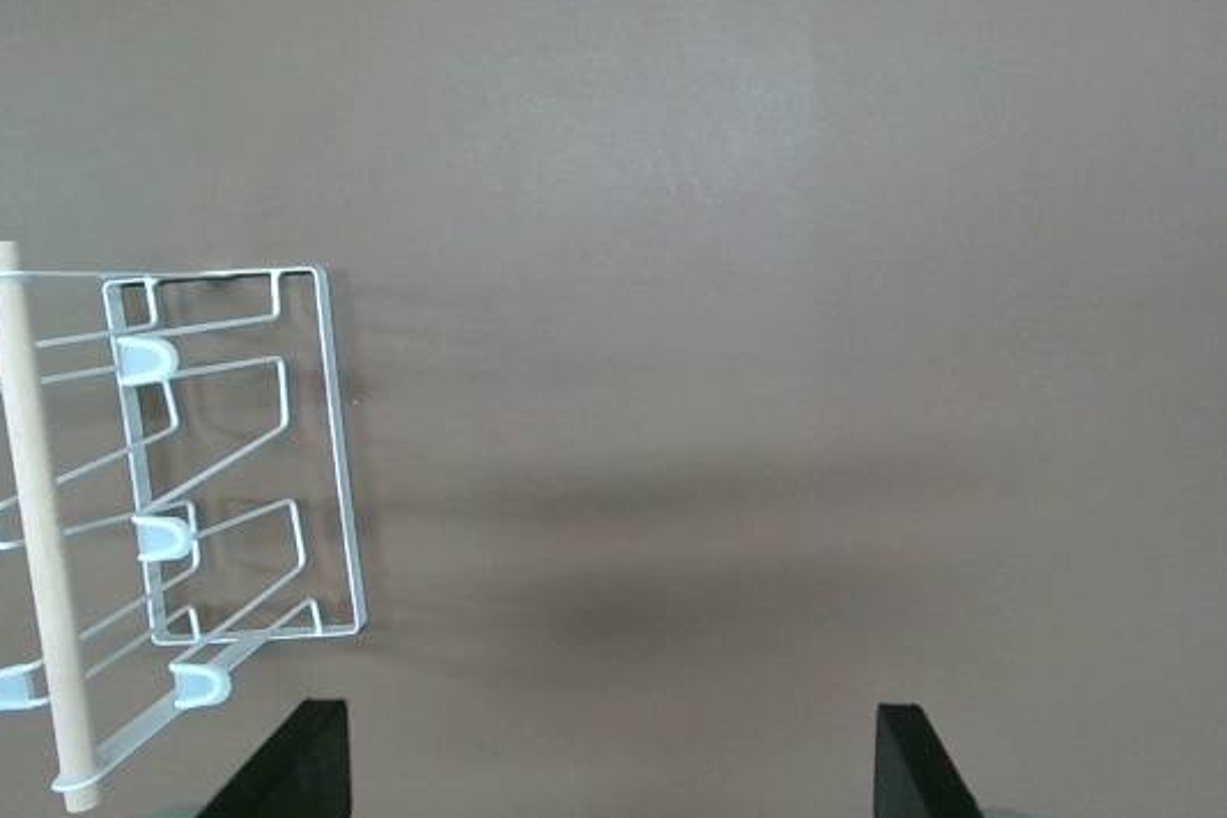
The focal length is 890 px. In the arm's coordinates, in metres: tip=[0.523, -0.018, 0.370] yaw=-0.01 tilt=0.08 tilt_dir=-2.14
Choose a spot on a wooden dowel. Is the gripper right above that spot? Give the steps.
Wooden dowel: pixel (1, 256)
Where the gripper would land: (682, 388)
Error right in the picture ≈ -0.271 m
Error up in the picture ≈ 0.087 m
Picture right, in the arm's axes = (cos(yaw), sin(yaw)) = (cos(-0.01), sin(-0.01)) = (1.000, -0.010)
Picture up, in the arm's axes = (-sin(yaw), cos(yaw)) = (0.010, 1.000)
Move = error right × picture right + error up × picture up = -0.271 × (1.000, -0.010) + 0.087 × (0.010, 1.000) = (-0.270, 0.090) m
Target = tip + move = (0.523, -0.018) + (-0.270, 0.090) = (0.253, 0.072) m
Distance to move = √((-0.270)² + 0.090²) = 0.285 m
Lined up (within 0.02 m)? 0.285 ≥ 0.02, so no
